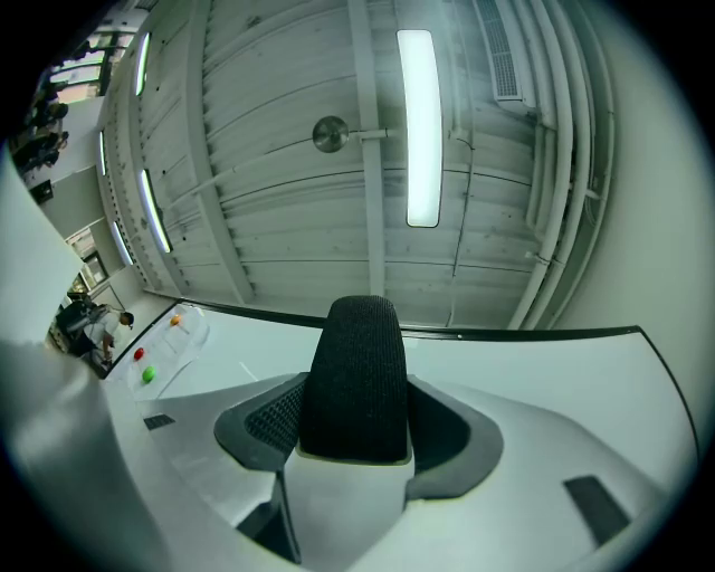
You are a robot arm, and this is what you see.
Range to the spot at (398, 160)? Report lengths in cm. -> about 97.6 cm
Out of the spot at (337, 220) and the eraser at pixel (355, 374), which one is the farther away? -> the spot at (337, 220)
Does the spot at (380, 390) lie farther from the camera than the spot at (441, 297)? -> no
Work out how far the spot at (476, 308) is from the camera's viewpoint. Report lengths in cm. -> about 148.7 cm
